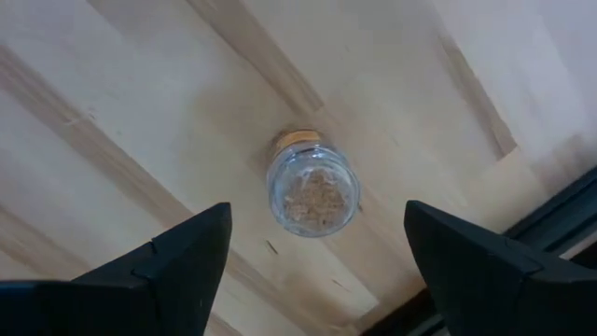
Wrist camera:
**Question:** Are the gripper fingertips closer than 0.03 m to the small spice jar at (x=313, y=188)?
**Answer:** yep

